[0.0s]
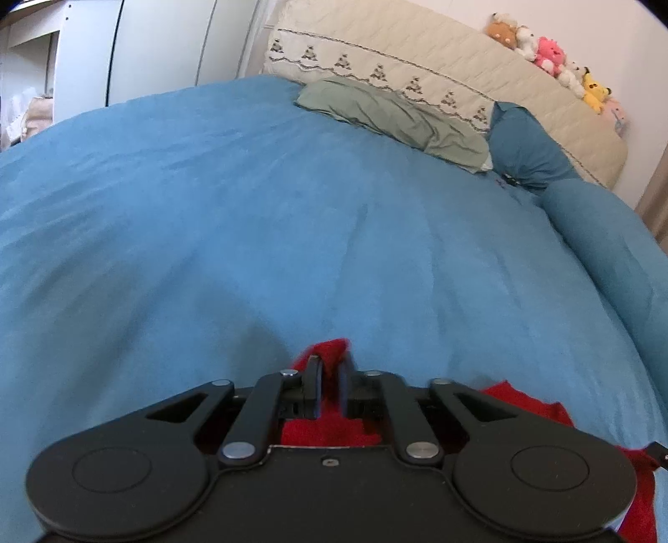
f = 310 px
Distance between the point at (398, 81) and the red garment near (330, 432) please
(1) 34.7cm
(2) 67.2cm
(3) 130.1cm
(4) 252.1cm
3
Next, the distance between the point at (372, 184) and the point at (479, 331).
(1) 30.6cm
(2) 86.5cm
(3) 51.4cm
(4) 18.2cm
1
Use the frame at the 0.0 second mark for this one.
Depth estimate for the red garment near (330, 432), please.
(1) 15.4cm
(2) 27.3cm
1
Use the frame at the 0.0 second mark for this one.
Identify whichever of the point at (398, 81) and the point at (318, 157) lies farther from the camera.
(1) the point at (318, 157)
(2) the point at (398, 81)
2
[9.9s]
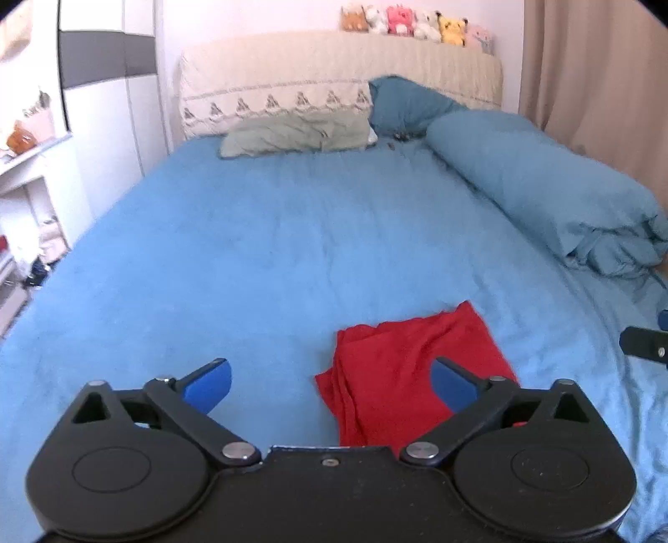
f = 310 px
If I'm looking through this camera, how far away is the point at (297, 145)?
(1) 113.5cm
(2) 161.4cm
1
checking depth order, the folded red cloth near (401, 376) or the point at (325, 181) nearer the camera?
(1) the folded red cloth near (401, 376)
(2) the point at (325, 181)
1
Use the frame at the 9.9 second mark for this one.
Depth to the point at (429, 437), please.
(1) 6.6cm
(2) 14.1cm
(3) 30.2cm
1
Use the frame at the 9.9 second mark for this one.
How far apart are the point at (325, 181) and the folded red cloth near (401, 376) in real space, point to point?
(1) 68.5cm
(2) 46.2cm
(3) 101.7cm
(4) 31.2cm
1
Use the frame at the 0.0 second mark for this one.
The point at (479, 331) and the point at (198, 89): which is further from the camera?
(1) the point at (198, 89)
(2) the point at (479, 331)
1
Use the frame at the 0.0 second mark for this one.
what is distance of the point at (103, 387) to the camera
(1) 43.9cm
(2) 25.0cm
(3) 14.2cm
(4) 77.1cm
3
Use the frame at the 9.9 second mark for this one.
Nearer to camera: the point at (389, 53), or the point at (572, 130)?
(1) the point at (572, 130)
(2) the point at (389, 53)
1
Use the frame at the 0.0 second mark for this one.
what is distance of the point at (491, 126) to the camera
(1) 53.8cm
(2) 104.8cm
2
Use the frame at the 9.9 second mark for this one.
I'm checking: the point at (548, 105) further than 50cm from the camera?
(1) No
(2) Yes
2
